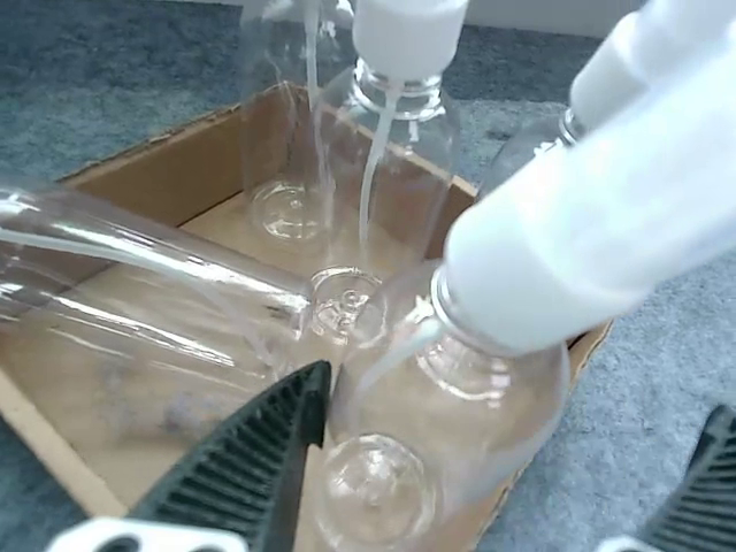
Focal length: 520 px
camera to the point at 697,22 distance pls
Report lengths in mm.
86 mm.

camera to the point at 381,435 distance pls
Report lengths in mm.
109 mm.

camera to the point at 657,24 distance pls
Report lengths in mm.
91 mm.

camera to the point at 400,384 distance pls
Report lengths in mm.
98 mm.

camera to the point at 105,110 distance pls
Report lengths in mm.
249 mm.

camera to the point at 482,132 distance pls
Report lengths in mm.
295 mm.

